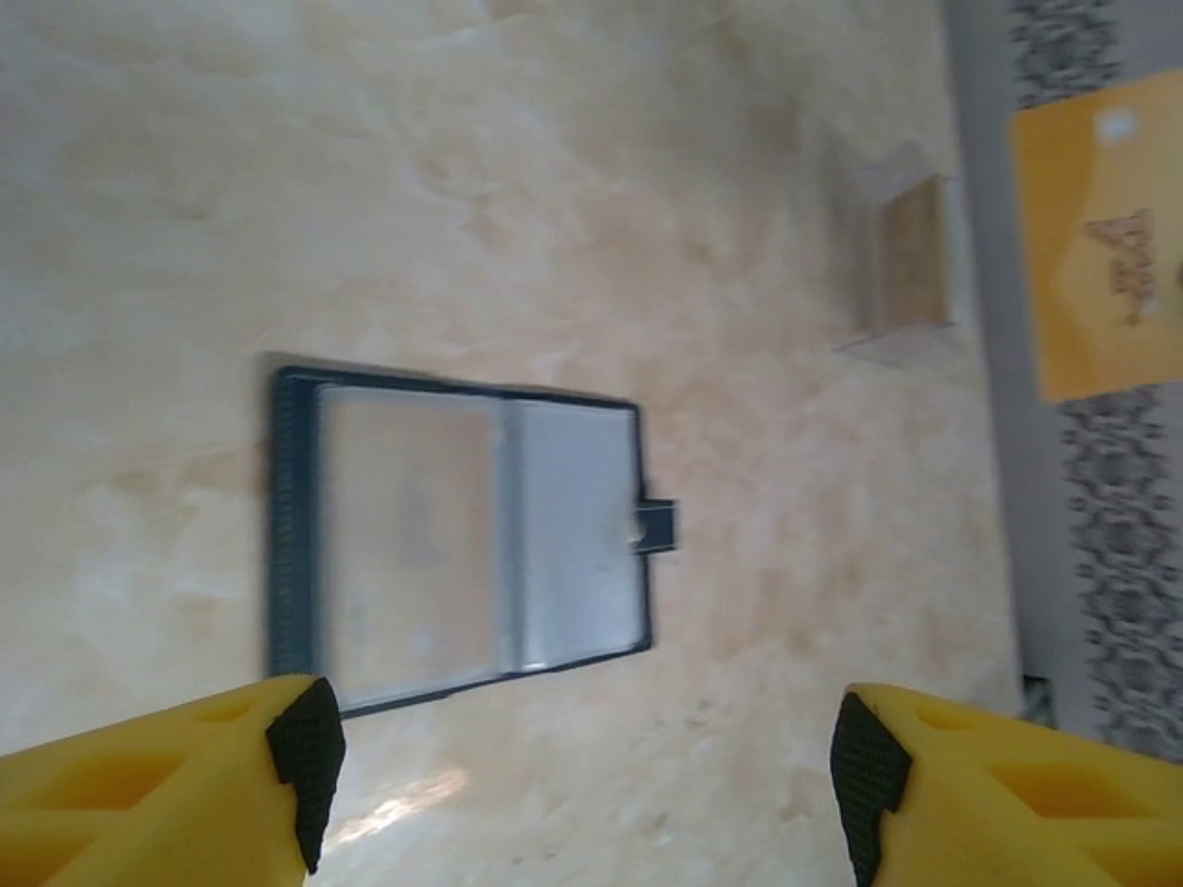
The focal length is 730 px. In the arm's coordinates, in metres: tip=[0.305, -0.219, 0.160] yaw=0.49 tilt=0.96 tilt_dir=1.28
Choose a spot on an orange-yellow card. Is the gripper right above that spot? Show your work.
Orange-yellow card: pixel (1098, 156)
Spot straight below the gripper: (203, 637)
Error right in the picture ≈ 0.162 m
Error up in the picture ≈ 0.134 m
Picture right, in the arm's axes = (cos(yaw), sin(yaw)) = (cos(0.49), sin(0.49)) = (0.882, 0.471)
Picture up, in the arm's axes = (-sin(yaw), cos(yaw)) = (-0.471, 0.882)
Move = error right * picture right + error up * picture up = 0.162 * (0.882, 0.471) + 0.134 * (-0.471, 0.882) = (0.080, 0.194) m
Goal = tip + move = (0.305, -0.219) + (0.080, 0.194) = (0.385, -0.025) m
Distance to move = sqrt(0.080^2 + 0.194^2) = 0.210 m
Lined up (within 0.02 m)? 0.210 >= 0.02, so no
